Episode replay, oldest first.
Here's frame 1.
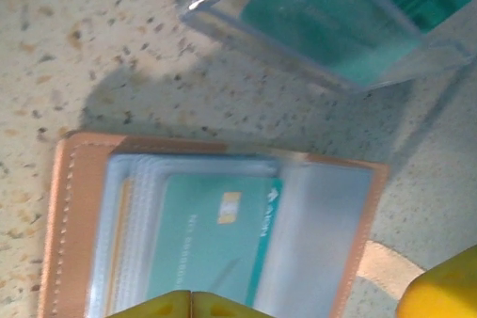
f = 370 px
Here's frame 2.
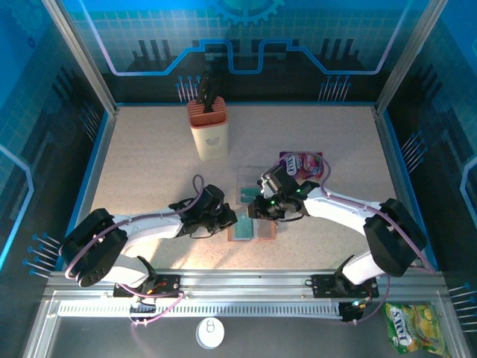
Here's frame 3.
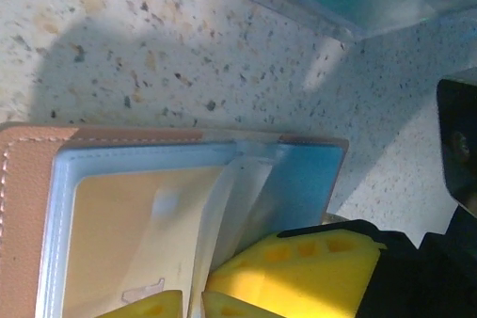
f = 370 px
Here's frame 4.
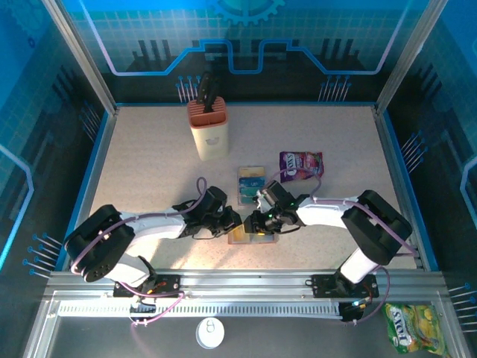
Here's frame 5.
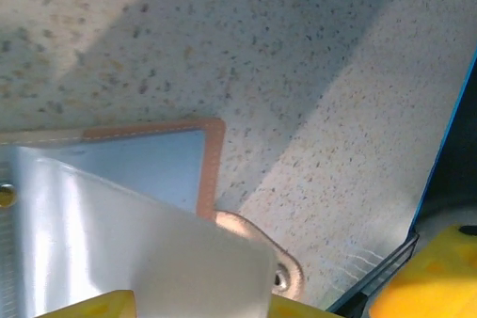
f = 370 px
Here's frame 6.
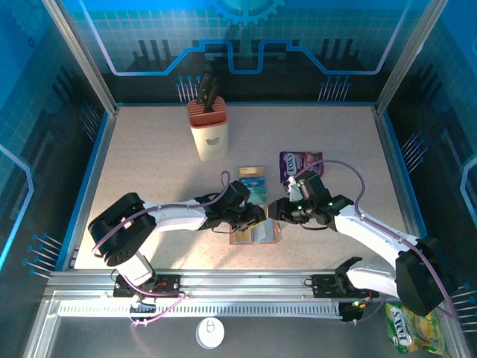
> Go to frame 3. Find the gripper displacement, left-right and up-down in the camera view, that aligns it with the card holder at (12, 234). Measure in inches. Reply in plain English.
Shift it 1.6 inches left and 1.0 inches up.
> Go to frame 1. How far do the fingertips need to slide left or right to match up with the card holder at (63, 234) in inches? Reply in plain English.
Best guess: 1.3 inches left.
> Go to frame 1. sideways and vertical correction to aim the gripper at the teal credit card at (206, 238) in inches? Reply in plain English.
About 0.2 inches right and 0.1 inches up.
